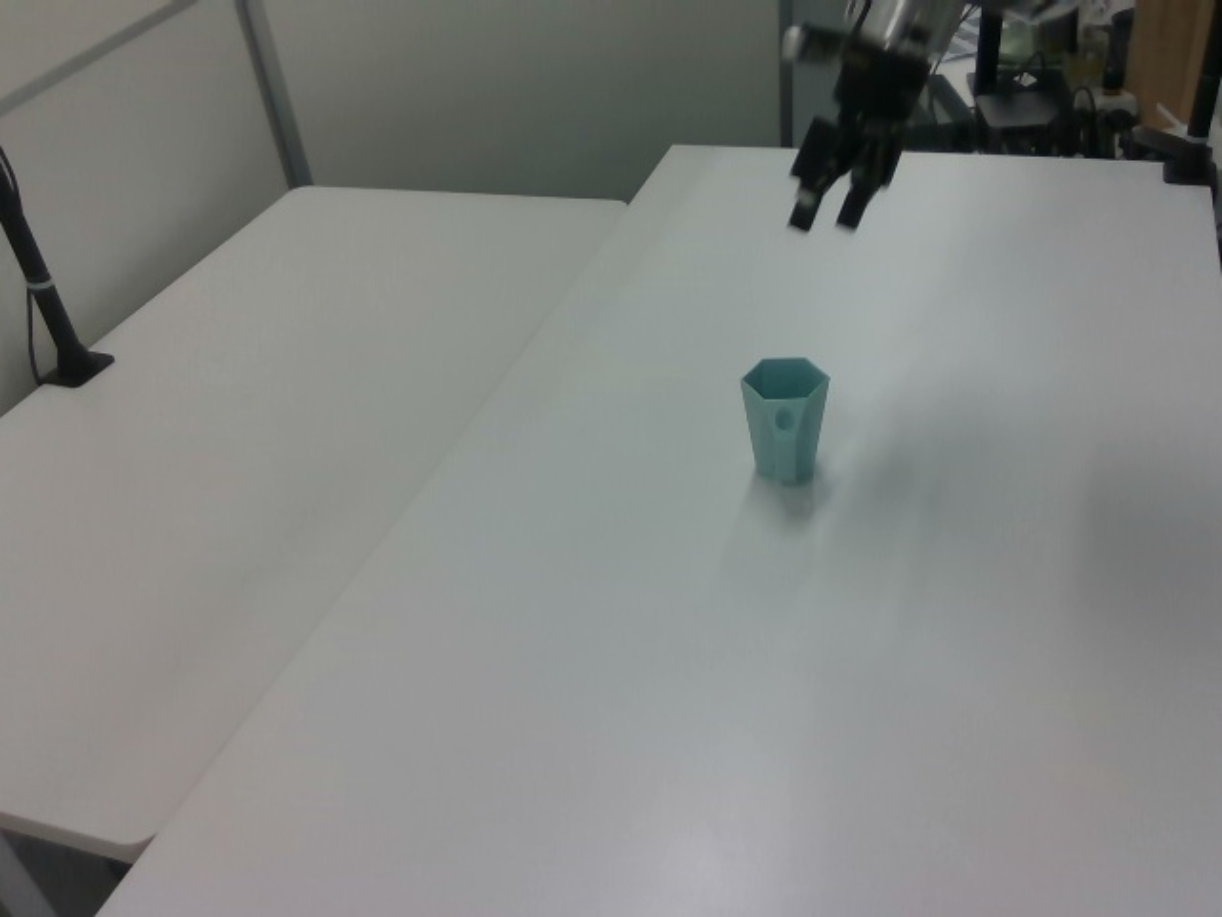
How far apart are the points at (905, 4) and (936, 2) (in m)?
0.025
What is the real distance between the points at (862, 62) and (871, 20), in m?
0.035
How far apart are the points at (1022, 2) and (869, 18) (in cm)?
16.0
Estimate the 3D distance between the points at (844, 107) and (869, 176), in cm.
9.6
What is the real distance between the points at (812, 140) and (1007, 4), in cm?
20.1
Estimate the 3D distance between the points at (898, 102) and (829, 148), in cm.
7.5
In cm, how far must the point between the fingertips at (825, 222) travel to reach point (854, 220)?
4.3
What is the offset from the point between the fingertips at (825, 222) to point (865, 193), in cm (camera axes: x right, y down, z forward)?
4.1, -3.1, 1.4
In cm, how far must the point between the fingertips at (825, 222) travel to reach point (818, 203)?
5.5
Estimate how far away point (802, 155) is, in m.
1.035
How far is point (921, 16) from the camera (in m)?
0.985
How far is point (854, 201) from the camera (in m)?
1.135
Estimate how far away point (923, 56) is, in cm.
102.1
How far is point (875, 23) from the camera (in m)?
1.000
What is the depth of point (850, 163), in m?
1.052
